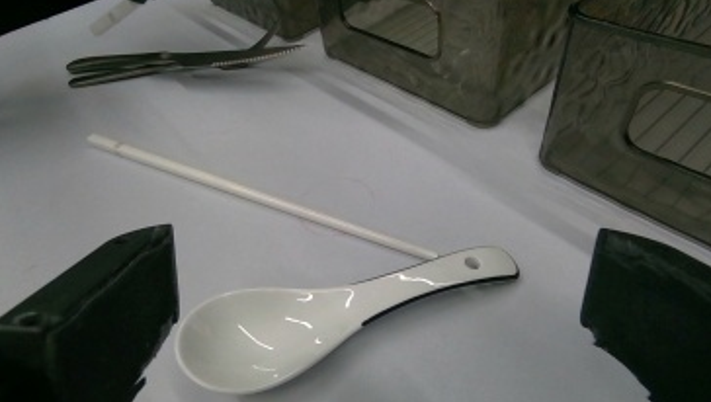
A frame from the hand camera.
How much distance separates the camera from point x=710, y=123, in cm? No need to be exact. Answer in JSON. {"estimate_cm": 22}
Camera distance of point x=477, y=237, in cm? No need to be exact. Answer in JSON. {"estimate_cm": 19}
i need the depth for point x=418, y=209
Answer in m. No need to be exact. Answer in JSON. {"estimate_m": 0.21}
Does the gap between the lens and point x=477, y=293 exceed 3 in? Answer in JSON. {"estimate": true}
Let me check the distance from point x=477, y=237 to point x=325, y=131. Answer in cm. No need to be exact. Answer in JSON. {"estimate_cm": 11}
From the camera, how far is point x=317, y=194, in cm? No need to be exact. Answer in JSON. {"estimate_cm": 22}
